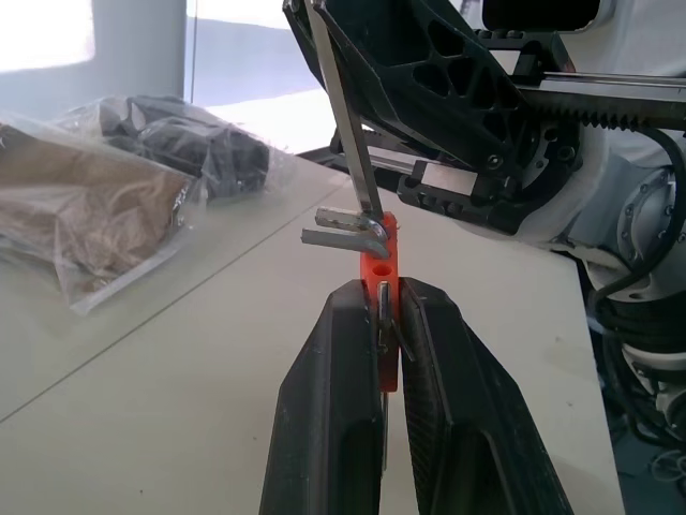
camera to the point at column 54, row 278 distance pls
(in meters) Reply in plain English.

Estimated at 0.346 metres.

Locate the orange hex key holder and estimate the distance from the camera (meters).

column 381, row 268, 0.093 metres

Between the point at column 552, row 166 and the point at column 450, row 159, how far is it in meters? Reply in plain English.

Approximately 0.030 metres.

